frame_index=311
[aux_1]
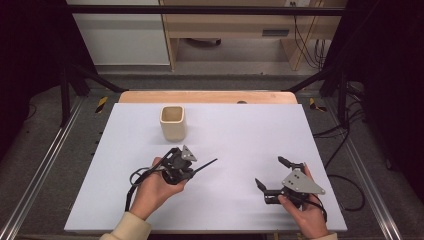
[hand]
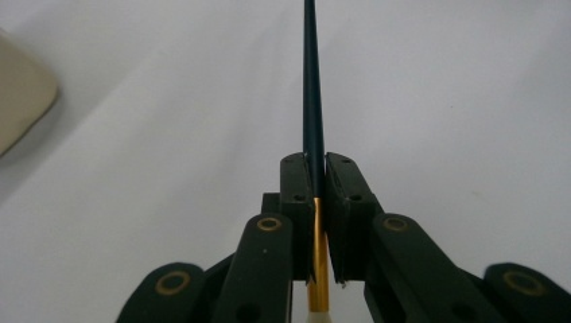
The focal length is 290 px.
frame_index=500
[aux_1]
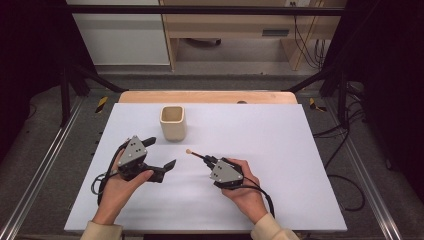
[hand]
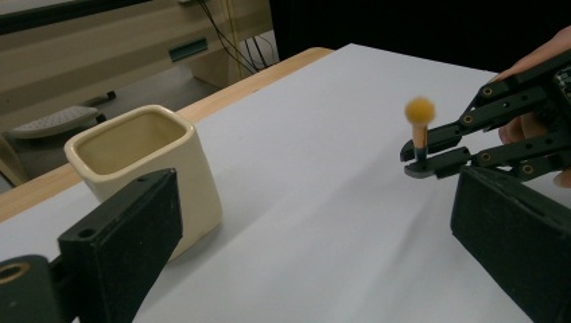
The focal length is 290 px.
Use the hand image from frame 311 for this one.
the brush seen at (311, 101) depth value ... 10.0 cm
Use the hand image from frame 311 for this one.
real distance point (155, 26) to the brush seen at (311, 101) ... 15.9 cm
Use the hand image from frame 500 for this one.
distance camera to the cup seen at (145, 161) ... 19.6 cm
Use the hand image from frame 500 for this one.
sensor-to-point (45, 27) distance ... 105.1 cm
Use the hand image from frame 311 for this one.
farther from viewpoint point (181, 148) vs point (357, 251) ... point (181, 148)
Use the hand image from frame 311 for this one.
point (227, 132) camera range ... 18.0 cm
